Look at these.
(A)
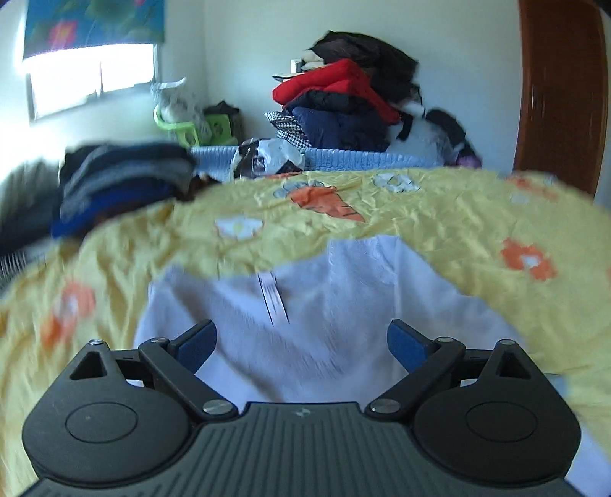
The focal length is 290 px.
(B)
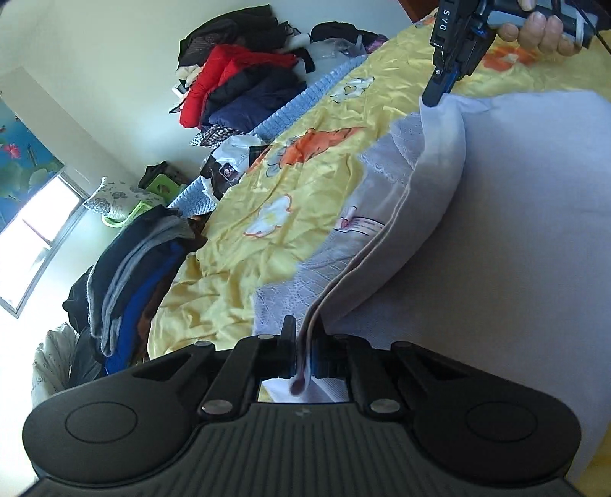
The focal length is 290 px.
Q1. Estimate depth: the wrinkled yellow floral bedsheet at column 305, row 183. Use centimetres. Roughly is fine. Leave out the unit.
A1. 34

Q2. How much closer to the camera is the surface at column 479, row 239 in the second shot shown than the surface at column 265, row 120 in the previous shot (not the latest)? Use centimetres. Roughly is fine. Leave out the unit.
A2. 203

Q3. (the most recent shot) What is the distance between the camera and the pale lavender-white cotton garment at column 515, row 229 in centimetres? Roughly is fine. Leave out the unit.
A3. 14

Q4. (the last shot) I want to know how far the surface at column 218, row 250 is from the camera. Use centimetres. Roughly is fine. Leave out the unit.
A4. 37

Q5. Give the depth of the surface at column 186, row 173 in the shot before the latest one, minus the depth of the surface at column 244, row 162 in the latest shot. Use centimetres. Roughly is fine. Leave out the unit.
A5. -12

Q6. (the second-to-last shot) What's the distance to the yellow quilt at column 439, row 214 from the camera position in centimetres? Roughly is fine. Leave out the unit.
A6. 40

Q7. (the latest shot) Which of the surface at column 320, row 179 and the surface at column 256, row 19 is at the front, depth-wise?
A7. surface at column 320, row 179

